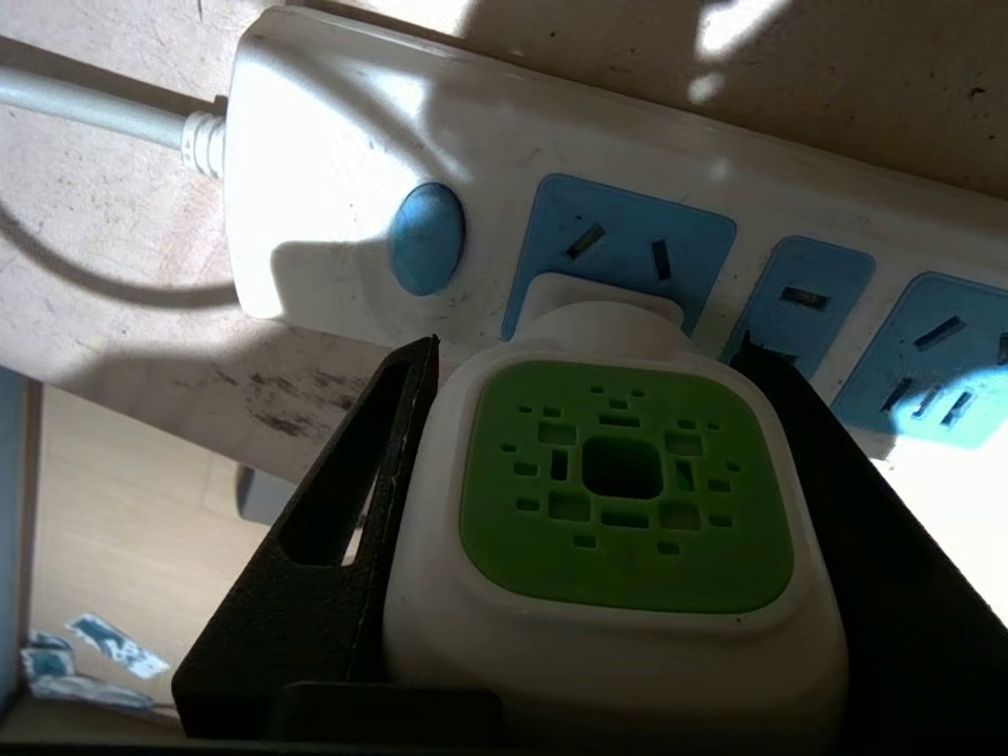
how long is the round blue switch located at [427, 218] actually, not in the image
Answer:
The longest visible dimension of the round blue switch located at [427, 218] is 2.0 cm.
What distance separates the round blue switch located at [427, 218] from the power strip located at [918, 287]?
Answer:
A string stretched from the round blue switch located at [427, 218] to the power strip located at [918, 287] would measure 8.8 cm.
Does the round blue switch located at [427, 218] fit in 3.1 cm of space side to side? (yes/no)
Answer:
yes
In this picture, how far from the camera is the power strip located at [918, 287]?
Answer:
The range from the camera to the power strip located at [918, 287] is 12.0 cm.
